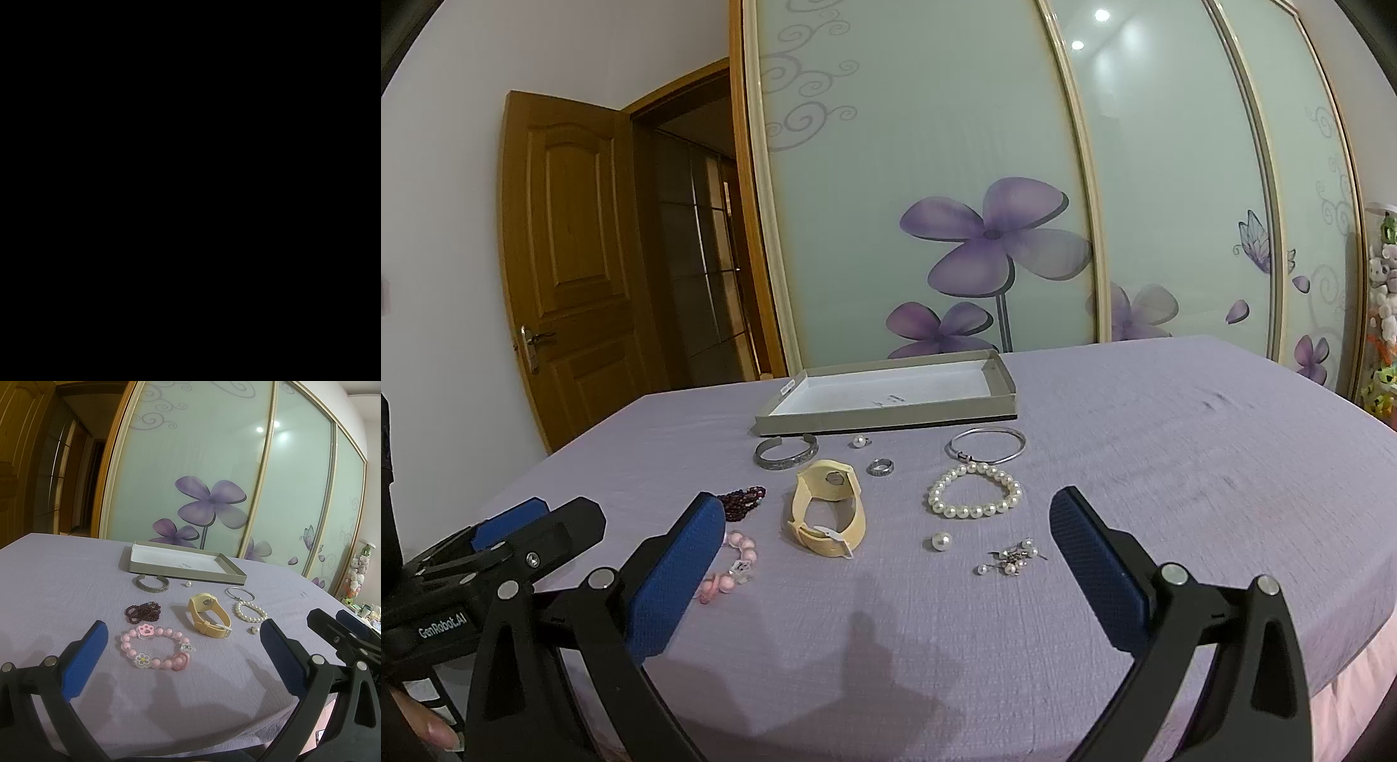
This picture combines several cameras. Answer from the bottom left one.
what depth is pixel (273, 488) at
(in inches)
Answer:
40.4 in
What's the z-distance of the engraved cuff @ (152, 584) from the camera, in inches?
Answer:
14.5 in
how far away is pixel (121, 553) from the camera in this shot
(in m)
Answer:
0.483 m
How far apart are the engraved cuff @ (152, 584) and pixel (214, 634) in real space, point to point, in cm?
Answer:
17.2 cm
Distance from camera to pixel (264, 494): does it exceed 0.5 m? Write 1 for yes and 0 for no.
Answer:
1
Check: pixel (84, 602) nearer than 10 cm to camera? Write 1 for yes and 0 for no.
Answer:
0
